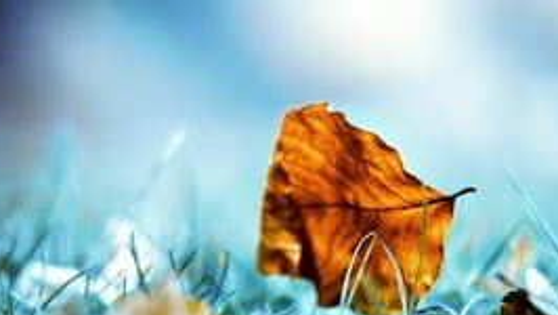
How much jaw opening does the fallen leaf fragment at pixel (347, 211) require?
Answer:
~5.3 cm
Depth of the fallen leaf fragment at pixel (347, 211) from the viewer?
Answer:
~42.3 cm
